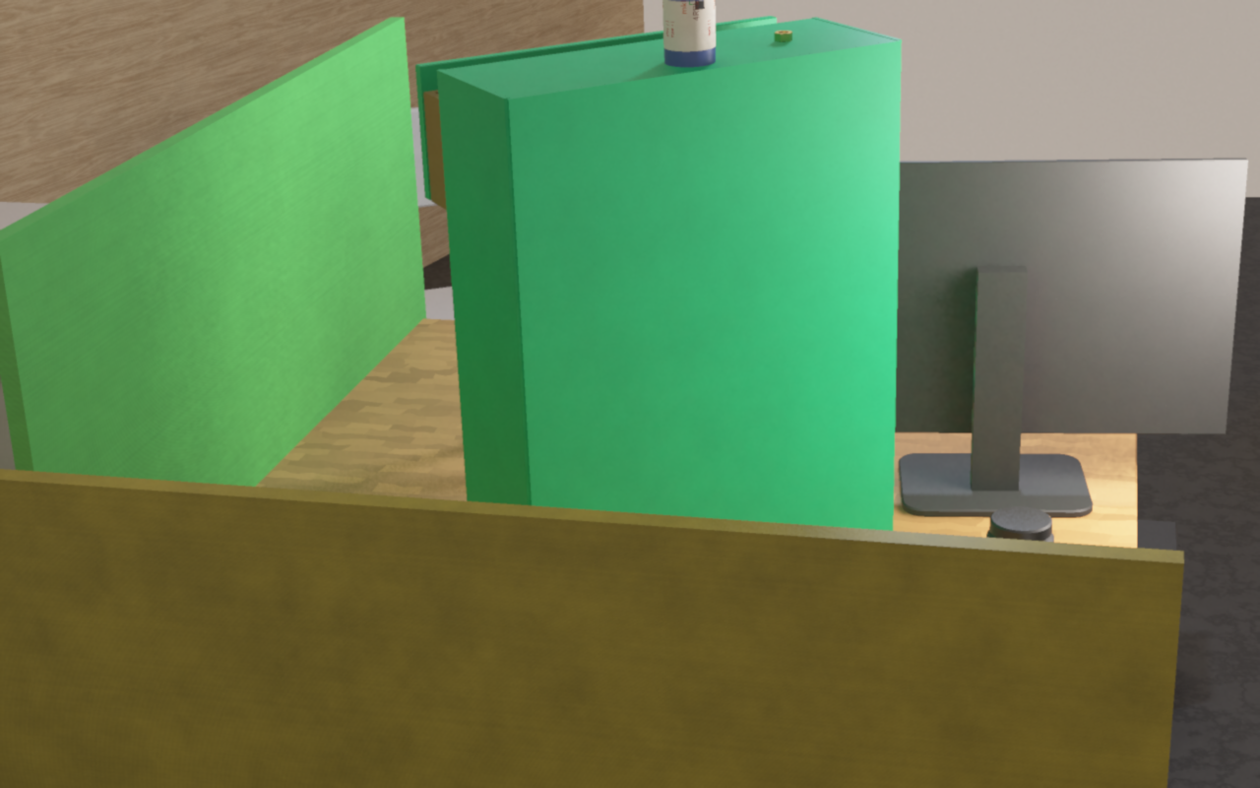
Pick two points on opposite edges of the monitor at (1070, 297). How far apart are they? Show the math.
Actual size ≈ 40.9 cm
Opposite edges: (1069, 517), (1072, 160)
Apparent size = √((1072 - 1069)² + (517 - 160)²) = 357 px
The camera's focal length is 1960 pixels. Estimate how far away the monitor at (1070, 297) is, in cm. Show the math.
Depth = focal length · actual size / apparent size = 1960 · 40.9 / 357 = 224.5 cm
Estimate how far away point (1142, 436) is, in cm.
444.8
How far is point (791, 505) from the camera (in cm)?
203.6
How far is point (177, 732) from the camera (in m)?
1.628
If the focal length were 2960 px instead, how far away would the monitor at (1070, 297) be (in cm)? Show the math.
Depth = focal length · actual size / apparent size = 2960 · 40.9 / 357 = 339.1 cm
